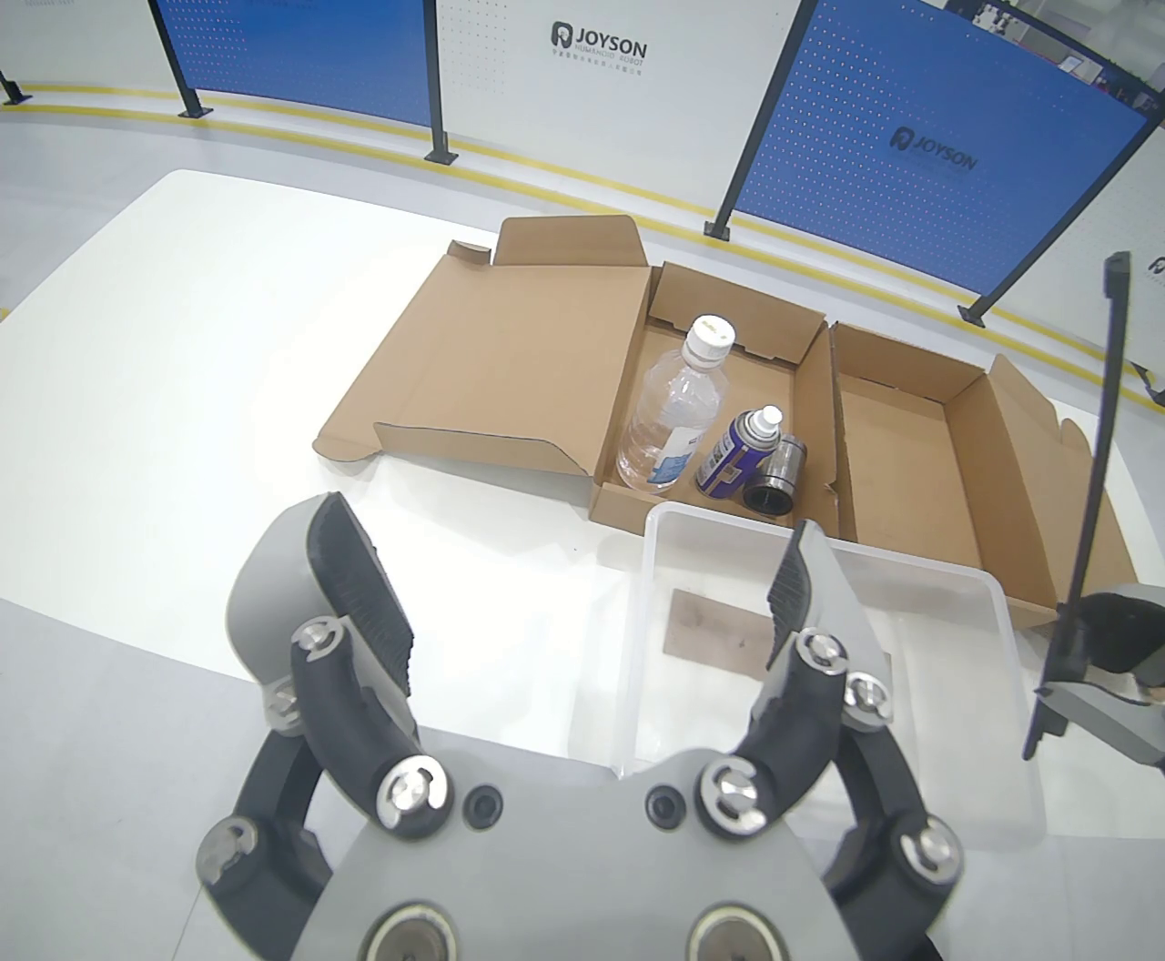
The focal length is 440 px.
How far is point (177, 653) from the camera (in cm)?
31.8
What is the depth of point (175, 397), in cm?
41.9
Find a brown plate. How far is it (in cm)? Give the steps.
Position in the image: (719, 627)
Opposite edges: (709, 665), (727, 605)
Size in pixels = √((727 − 709)² + (665 − 605)²) = 63 px
Real size ≈ 5.6 cm
Distance from the camera = focal length × real size ÷ size in pixels = 440 × 5.6 ÷ 63 = 39.1 cm
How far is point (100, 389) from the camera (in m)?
0.411
